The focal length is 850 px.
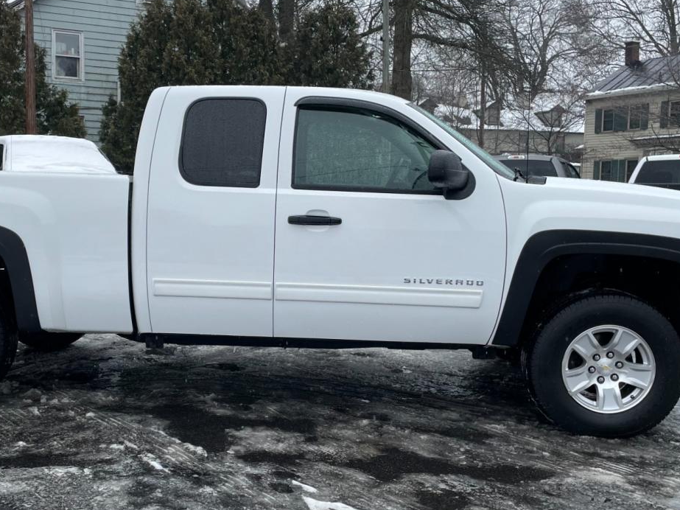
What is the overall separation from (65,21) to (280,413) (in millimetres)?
23152

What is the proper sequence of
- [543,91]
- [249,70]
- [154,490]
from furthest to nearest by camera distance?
[543,91], [249,70], [154,490]

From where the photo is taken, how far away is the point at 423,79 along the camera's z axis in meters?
43.4

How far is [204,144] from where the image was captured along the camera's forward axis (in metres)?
5.03

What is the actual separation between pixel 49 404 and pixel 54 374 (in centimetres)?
89

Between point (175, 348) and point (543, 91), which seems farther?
point (543, 91)

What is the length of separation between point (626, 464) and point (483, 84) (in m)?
22.4

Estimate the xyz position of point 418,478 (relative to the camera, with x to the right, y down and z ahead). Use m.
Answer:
(0.39, 1.11, 4.24)

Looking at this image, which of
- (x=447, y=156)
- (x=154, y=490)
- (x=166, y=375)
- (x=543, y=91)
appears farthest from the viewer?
(x=543, y=91)

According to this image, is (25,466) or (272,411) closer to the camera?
(25,466)

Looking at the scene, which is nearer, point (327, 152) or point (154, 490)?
point (154, 490)

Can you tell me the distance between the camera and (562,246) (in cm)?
489

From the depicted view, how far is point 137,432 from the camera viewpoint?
4.75 meters

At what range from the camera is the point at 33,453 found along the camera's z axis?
4.34 meters

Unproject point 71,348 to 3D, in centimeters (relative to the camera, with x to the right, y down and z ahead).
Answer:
(-232, 81, 715)

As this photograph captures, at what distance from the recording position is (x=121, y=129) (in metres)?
20.0

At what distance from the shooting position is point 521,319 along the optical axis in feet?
16.4

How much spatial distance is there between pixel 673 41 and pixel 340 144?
1537 inches

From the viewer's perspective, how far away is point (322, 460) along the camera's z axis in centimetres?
443

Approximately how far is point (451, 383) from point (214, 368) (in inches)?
70.6

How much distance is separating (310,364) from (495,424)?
1888 millimetres

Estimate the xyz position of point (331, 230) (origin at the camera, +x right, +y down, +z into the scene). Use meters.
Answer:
(-0.05, -0.14, 4.90)

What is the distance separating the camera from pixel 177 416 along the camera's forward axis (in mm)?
5103
